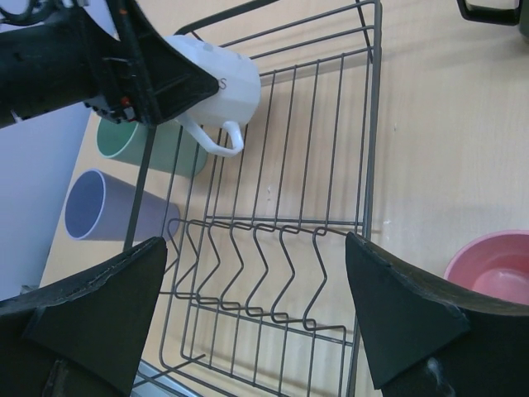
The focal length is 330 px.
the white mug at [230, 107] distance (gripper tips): 8.4 inches.
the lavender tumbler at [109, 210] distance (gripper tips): 11.1 inches.
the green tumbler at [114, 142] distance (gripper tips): 13.3 inches.
